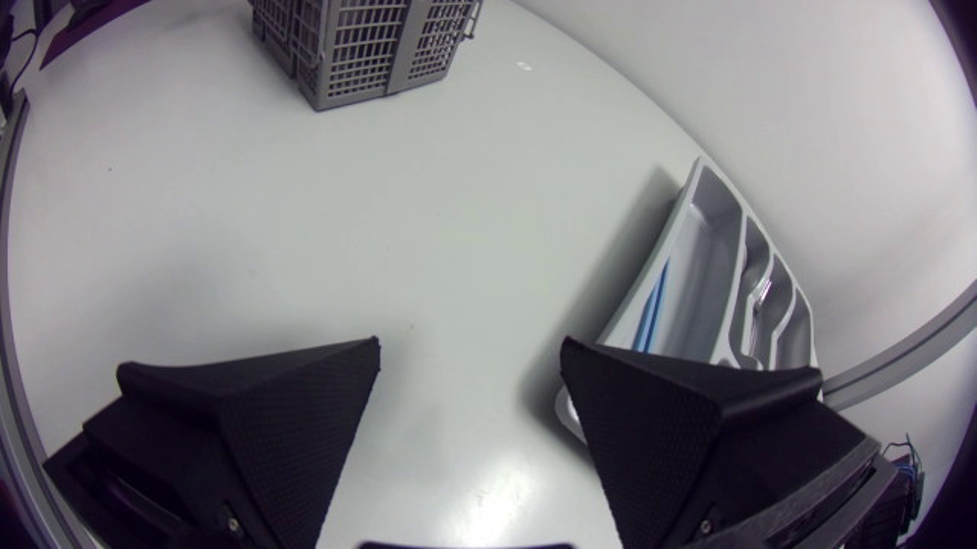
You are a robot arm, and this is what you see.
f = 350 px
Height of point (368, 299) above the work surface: 0.000m
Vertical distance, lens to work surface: 0.182m
